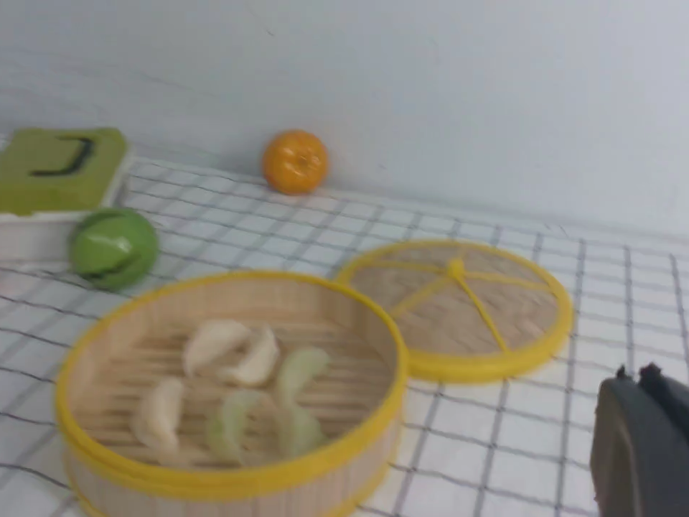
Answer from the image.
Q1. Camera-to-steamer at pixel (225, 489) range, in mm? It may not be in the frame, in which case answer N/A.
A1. Approximately 345 millimetres

